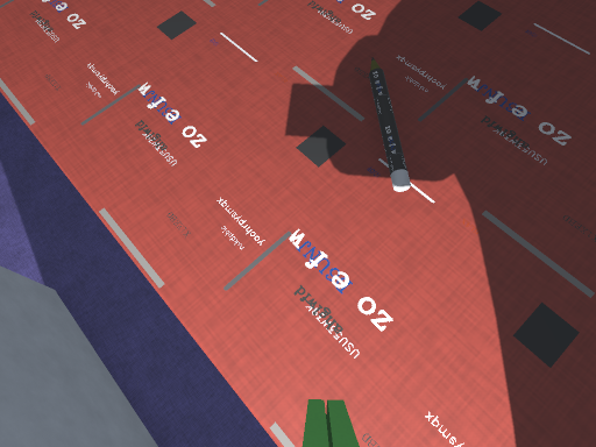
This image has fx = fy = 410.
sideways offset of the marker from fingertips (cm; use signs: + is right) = +6.5
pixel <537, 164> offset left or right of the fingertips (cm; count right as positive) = +17.8
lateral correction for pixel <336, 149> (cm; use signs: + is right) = +2.4
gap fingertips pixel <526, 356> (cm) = 19.9
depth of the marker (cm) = 32.3
